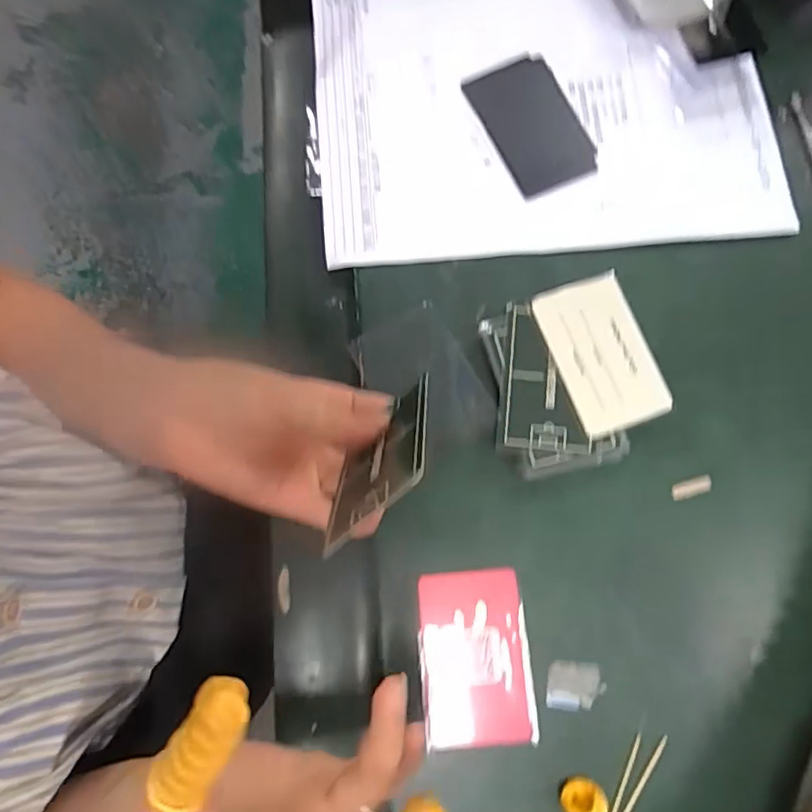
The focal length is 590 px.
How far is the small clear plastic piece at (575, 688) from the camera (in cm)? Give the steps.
Edges: (546, 686), (606, 686)
Real size ≈ 3.2 cm
Size in the image = 606 - 546 = 60 px
Depth = focal length · real size / size in the image = 590 · 3.2 / 60 = 31.5 cm
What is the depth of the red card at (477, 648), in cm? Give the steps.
Edges: (468, 570), (483, 747)
Real size ≈ 9.5 cm
Size in the image = √((483 - 468)² + (747 - 570)²) = 178 px
Depth = focal length · real size / size in the image = 590 · 9.5 / 178 = 31.5 cm
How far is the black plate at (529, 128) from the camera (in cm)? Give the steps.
Edges: (497, 67), (565, 184)
Real size ≈ 8.9 cm
Size in the image = √((565 - 497)² + (184 - 67)²) = 135 px
Depth = focal length · real size / size in the image = 590 · 8.9 / 135 = 38.9 cm
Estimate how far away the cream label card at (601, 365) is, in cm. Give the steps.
Edges: (569, 284), (632, 427)
Real size ≈ 8.8 cm
Size in the image = √((632 - 569)² + (427 - 284)²) = 156 px
Depth = focal length · real size / size in the image = 590 · 8.8 / 156 = 33.3 cm
